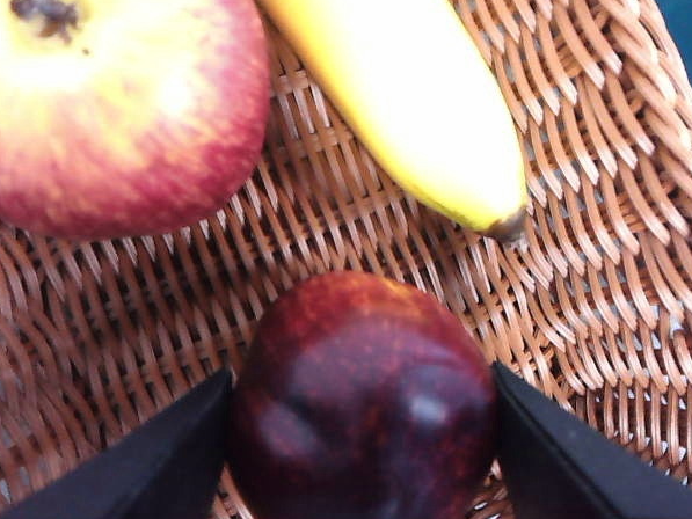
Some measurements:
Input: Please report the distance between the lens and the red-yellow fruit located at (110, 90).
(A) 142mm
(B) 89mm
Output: (B) 89mm
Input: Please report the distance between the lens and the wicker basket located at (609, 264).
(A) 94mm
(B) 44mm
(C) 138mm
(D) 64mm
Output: (C) 138mm
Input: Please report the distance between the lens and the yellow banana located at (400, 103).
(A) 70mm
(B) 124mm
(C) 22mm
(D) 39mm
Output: (B) 124mm
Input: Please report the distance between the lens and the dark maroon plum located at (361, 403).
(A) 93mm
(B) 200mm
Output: (A) 93mm
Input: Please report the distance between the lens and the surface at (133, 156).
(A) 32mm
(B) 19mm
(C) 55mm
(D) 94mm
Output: (D) 94mm
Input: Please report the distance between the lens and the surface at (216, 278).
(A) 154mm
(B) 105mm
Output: (A) 154mm
